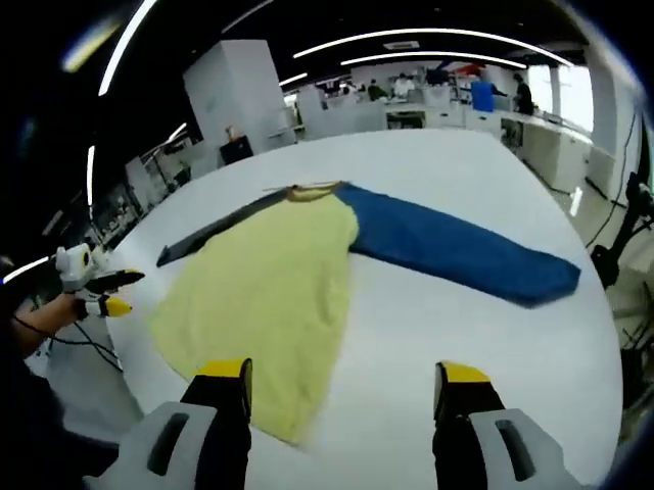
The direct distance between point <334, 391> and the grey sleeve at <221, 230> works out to 43 centimeters.
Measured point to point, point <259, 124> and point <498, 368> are 323 centimeters apart.
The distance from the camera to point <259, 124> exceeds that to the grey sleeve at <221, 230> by 193 centimeters.
